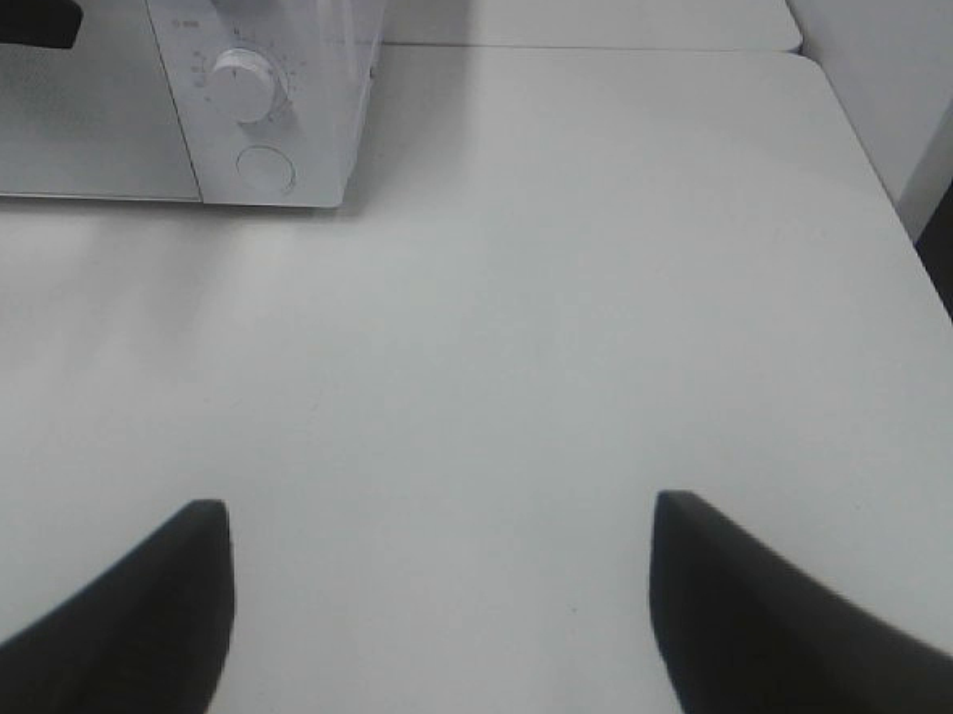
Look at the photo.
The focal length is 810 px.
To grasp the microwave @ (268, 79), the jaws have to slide left.
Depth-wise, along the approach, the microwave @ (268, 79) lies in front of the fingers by 14.5 inches.
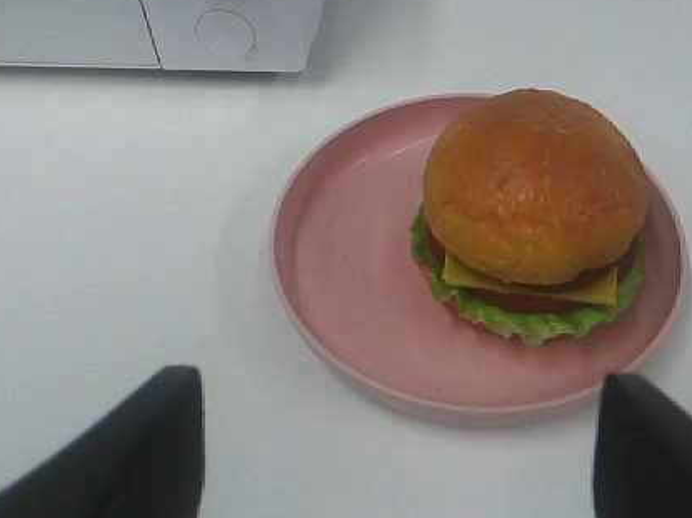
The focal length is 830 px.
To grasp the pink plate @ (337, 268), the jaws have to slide left.
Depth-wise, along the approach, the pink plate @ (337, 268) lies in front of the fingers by 11.6 inches.
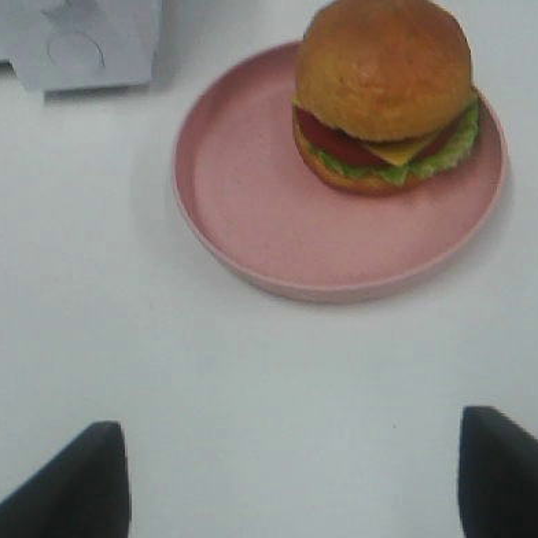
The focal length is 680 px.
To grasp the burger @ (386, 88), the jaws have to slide right.
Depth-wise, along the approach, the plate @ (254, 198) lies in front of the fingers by 13.3 inches.
